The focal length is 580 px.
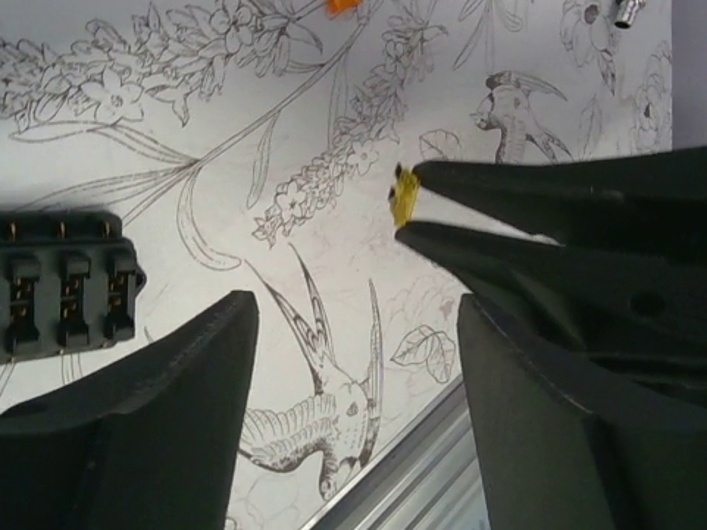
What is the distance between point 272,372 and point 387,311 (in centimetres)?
8.3

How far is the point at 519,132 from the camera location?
402 millimetres

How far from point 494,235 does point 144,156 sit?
13.8cm

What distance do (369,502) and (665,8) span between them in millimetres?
518

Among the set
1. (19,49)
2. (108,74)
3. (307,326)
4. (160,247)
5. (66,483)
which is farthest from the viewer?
(307,326)

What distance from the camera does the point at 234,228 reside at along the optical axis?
0.260 m

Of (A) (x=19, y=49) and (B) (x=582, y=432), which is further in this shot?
(A) (x=19, y=49)

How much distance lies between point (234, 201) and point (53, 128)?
0.080 meters

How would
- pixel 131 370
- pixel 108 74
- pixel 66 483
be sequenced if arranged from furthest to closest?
pixel 108 74
pixel 131 370
pixel 66 483

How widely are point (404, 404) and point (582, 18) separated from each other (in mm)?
322

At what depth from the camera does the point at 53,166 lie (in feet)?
0.669

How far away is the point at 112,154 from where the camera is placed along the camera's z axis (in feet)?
0.713

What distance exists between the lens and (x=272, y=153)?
0.266m

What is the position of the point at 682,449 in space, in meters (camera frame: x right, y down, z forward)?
(0.027, 0.015, 0.048)

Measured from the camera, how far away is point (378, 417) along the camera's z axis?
14.04 inches

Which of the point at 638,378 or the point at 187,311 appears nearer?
the point at 638,378

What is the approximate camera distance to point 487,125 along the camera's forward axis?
37.5 centimetres

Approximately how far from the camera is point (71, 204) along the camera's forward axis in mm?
211

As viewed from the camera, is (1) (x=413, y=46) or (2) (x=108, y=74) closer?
(2) (x=108, y=74)

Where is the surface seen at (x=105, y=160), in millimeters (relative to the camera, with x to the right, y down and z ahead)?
(-94, -39, 216)

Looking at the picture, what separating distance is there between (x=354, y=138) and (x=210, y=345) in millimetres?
211

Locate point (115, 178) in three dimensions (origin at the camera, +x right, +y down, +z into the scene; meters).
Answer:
(-0.091, -0.033, 0.220)

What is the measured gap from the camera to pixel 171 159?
233 mm
